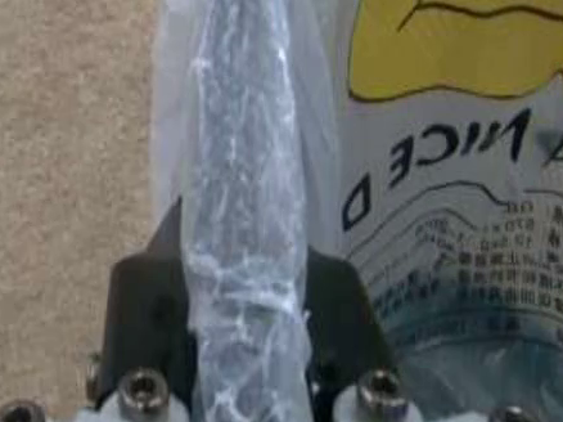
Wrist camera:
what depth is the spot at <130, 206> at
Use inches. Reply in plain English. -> The z-distance from the camera to the spot at <130, 206> is 14.2 inches.
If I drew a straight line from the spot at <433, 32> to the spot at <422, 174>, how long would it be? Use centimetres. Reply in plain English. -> The real-world distance between the spot at <433, 32> and the spot at <422, 174> is approximately 4.1 centimetres.
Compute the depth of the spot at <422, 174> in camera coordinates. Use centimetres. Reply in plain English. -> In camera coordinates, the spot at <422, 174> has a depth of 22.0 centimetres.
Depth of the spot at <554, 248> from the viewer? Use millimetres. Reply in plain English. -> From the lens, the spot at <554, 248> is about 231 millimetres away.
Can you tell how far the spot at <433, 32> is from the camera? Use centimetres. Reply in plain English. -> The distance from the camera to the spot at <433, 32> is 19.1 centimetres.
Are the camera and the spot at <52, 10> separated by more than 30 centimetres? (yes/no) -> Yes
